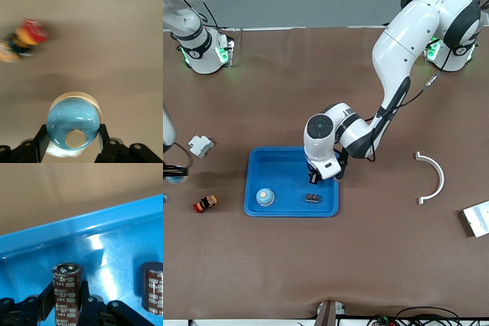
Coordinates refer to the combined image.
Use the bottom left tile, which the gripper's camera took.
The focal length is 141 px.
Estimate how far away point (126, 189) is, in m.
0.141
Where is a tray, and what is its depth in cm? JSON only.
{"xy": [32, 242], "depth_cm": 11.4}
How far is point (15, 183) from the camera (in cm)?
13.4
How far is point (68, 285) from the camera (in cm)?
12.3
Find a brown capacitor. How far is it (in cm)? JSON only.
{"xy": [67, 291], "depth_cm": 12.5}
